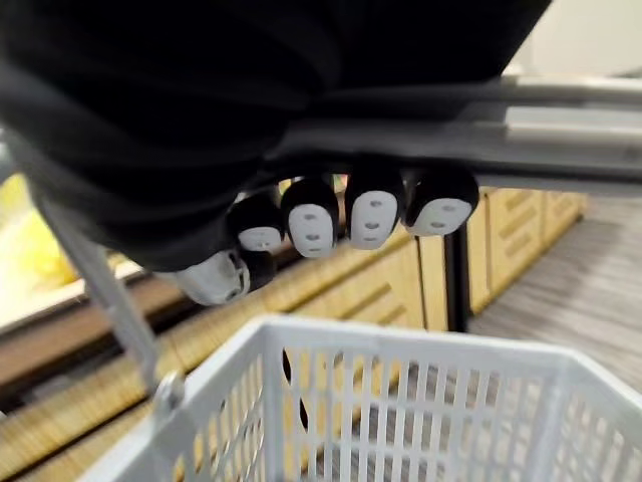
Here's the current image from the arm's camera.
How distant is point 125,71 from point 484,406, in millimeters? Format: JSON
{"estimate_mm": 303}

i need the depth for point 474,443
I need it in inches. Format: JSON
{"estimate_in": 9.8}

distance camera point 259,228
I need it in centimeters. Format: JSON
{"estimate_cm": 9.2}

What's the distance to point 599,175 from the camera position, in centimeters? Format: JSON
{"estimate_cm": 7.0}

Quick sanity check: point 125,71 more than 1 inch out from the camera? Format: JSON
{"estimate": true}

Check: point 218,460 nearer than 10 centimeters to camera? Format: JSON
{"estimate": false}

